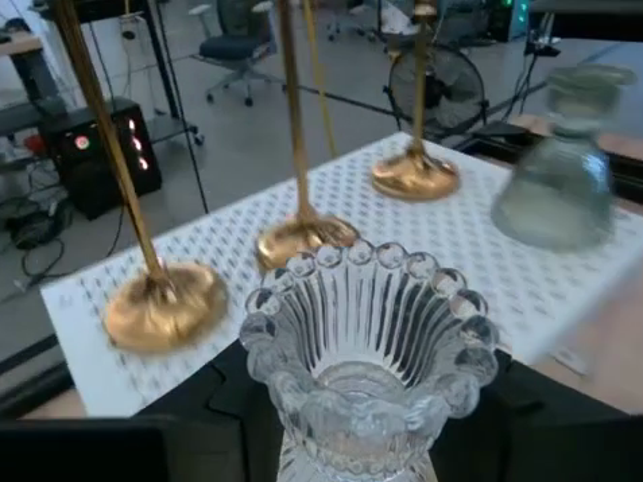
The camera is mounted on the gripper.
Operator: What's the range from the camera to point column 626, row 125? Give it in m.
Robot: Point column 626, row 125 sits 2.64 metres from the camera.
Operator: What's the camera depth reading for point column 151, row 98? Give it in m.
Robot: The z-distance from the camera to point column 151, row 98 is 3.24 metres.
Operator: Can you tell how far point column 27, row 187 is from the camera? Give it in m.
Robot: The distance from the camera to point column 27, row 187 is 2.49 metres.
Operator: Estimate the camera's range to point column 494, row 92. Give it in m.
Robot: Looking through the camera, point column 494, row 92 is about 3.17 metres away.
